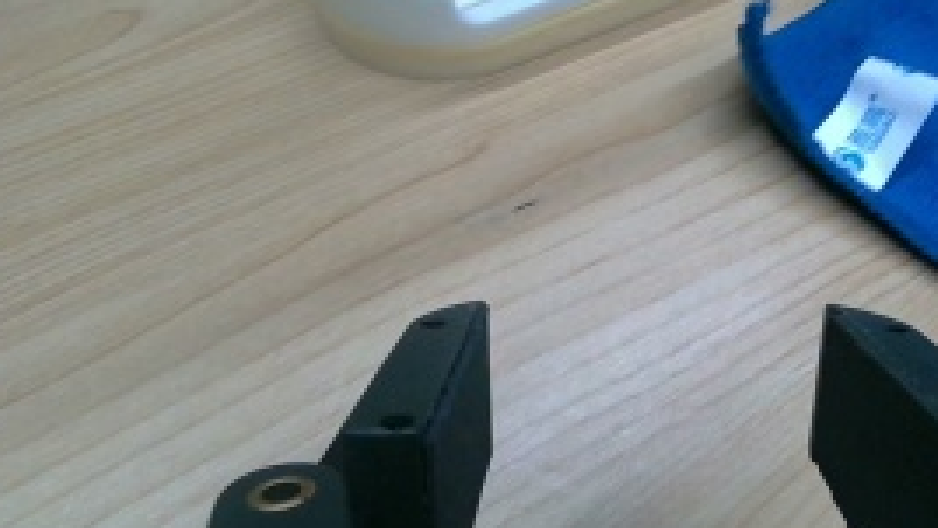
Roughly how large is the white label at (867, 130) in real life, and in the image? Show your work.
Actual size ≈ 2.8 cm
Edge pixels: (843, 169), (905, 71)
Size in the image = √((905 − 843)² + (169 − 71)²) = 116 px
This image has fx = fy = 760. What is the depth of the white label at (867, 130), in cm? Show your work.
Distance = focal length × actual size / size in the image = 760 × 2.8 / 116 = 18.3 cm
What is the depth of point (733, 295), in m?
0.161
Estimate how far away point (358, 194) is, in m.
0.170
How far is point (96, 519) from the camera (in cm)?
12.4
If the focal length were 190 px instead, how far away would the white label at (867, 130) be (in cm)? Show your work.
Distance = focal length × actual size / size in the image = 190 × 2.8 / 116 = 4.6 cm
